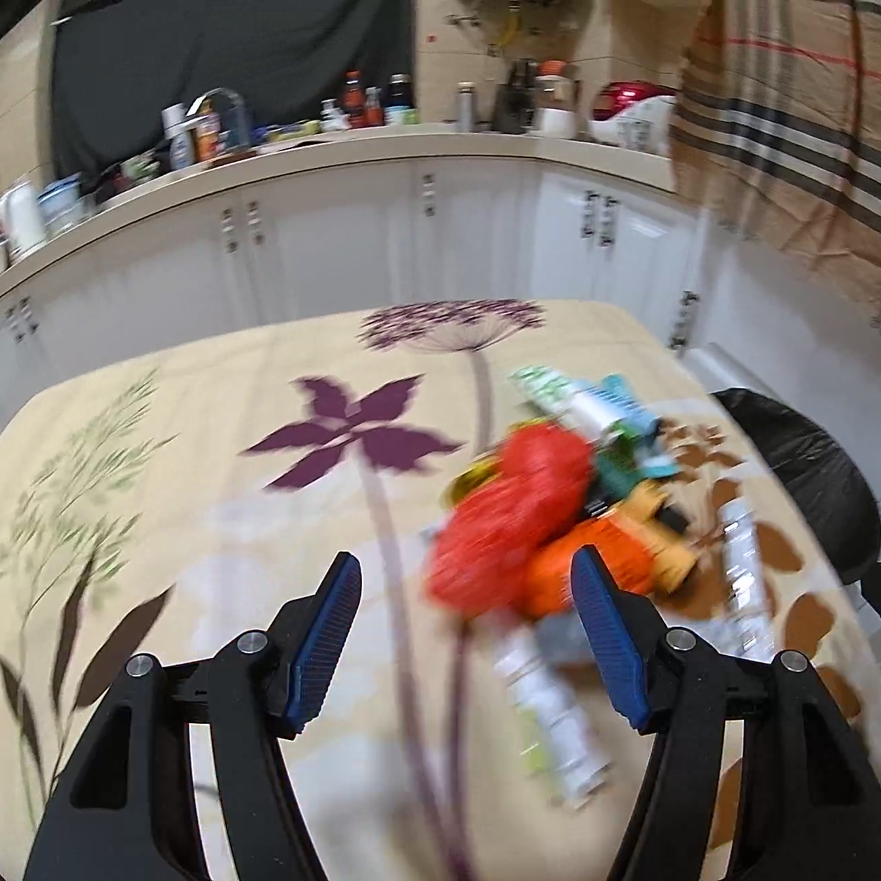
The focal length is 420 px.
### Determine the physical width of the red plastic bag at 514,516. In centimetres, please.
3.7cm

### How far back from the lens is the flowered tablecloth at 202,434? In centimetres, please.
25.5cm

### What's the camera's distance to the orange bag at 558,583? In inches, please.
6.0in

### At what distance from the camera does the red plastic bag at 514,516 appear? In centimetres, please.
15.4cm

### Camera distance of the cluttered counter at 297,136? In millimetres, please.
1055mm

